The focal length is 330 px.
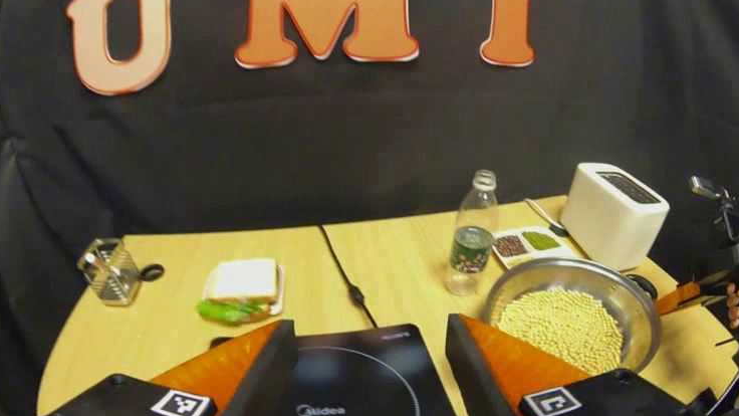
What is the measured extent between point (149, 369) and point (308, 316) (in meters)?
0.251

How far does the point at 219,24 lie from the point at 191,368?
1.745 ft

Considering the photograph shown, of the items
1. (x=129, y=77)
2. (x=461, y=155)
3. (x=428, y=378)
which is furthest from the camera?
(x=461, y=155)

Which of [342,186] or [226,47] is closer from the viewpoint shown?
[226,47]

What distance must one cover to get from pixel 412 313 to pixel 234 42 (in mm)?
547

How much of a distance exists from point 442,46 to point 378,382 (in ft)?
1.869

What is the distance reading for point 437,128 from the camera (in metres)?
0.586

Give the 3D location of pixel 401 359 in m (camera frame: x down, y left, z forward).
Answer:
(0.196, -0.036, 0.328)

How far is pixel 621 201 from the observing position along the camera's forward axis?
426 millimetres

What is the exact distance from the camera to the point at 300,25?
0.421 meters

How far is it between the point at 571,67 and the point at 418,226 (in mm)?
525

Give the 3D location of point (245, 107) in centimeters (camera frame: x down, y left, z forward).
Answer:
(-19.4, 21.4, 49.8)

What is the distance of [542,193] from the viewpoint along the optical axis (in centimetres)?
75.9

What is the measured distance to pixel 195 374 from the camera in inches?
3.41

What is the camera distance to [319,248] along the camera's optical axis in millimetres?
570

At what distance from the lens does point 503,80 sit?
1.771 feet

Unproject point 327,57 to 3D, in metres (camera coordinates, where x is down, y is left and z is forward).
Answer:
(-0.276, 0.068, 0.467)

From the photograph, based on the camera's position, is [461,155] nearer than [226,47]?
No

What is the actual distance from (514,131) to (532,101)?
8.4 centimetres

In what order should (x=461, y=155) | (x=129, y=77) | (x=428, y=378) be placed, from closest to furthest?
(x=428, y=378) → (x=129, y=77) → (x=461, y=155)

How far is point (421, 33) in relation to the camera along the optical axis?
460 mm

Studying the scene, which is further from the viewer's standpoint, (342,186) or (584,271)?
(342,186)

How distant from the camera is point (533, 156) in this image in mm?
682
